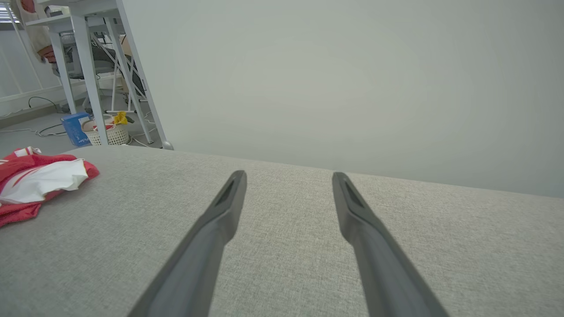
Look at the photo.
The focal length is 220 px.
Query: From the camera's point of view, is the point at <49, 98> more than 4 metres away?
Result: No
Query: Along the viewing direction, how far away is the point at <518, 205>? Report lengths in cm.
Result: Looking through the camera, the point at <518, 205> is about 25.0 centimetres away.
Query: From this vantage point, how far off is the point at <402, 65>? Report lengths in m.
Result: Relative to the camera, the point at <402, 65> sits at a depth of 0.401 metres.
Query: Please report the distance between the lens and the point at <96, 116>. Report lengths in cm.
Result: From the lens, the point at <96, 116> is about 103.5 centimetres away.
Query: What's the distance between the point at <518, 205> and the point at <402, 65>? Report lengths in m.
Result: The vector from the point at <518, 205> to the point at <402, 65> has a length of 0.284 metres.
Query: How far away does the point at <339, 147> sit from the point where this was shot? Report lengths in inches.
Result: Seen from the camera, the point at <339, 147> lies at a depth of 20.8 inches.
